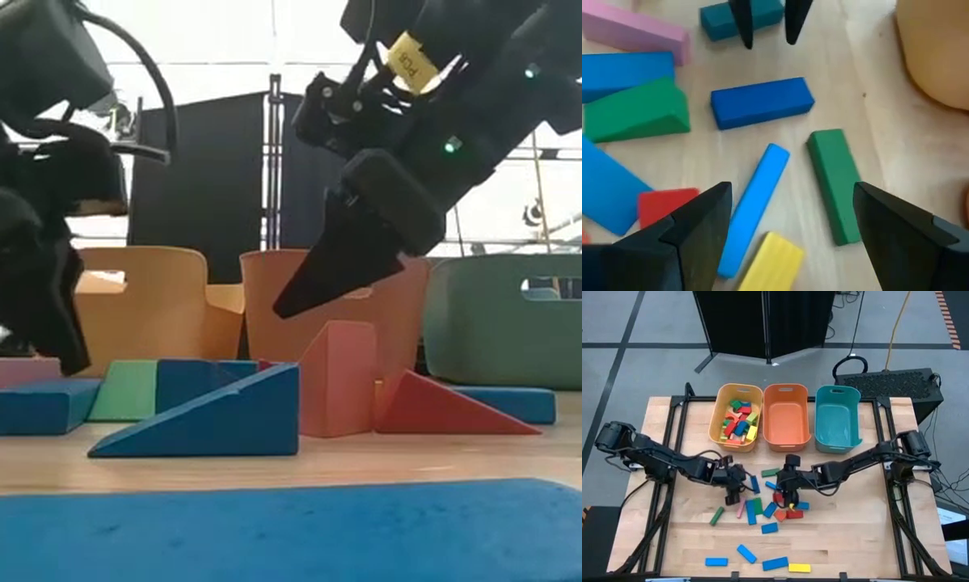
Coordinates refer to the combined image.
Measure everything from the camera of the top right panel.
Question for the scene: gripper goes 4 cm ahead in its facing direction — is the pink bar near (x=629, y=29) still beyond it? Yes.
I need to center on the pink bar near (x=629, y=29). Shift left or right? left
